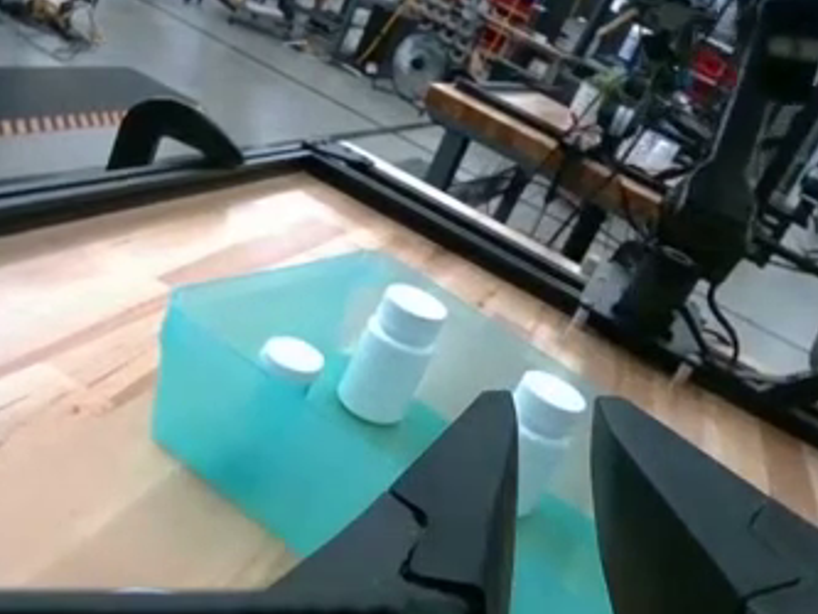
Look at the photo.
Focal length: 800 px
- Figure out whether the basket at <249, 416> lies left or right of the hand.
- Left.
- Range to the basket at <249, 416>? Roughly is fine. Don't use digits.
- Thirty-three centimetres.
